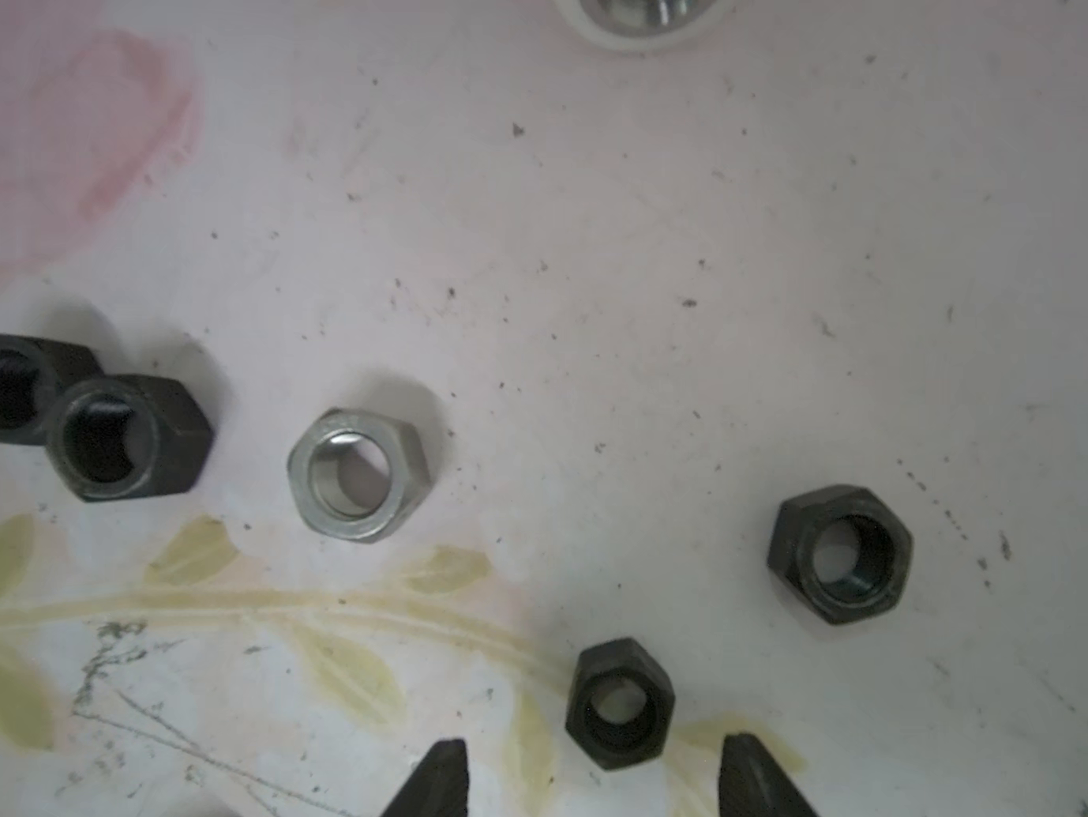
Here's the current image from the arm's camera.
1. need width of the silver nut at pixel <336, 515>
2.8 cm.
